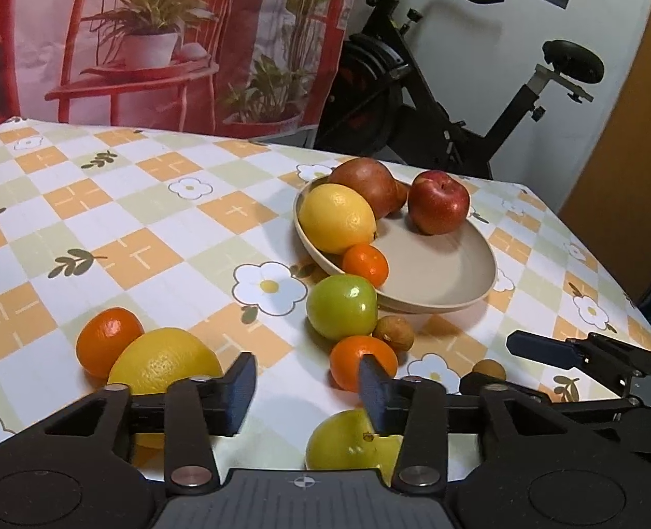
**Relative to the camera, is the point at column 544, row 174 nearer than the point at column 174, row 241? (yes/no)**
No.

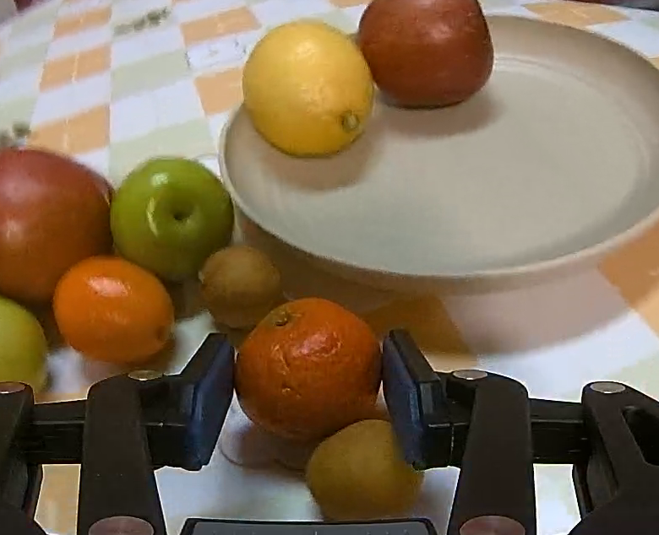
**Relative to the camera, is the point at column 263, row 475 nearer than the point at column 271, row 359? (yes/no)**
No.

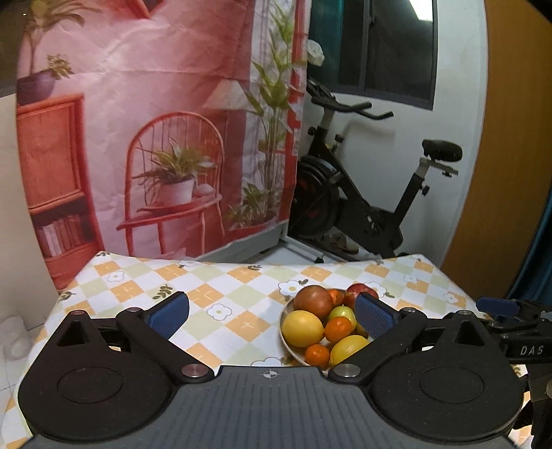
**Relative to the camera, is the point at column 297, row 435 nearer than the point at column 213, row 235? (yes/no)**
Yes.

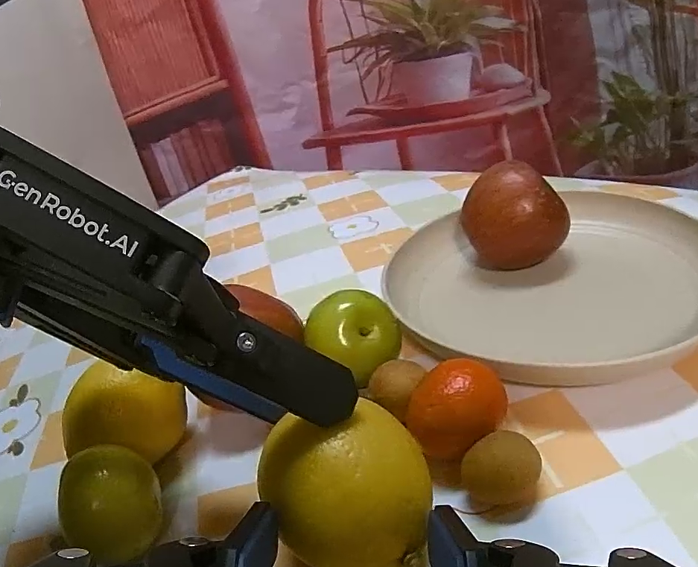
**Relative to the camera, is the point at column 627, row 441 nearer than the point at column 631, row 20? (yes/no)**
Yes.

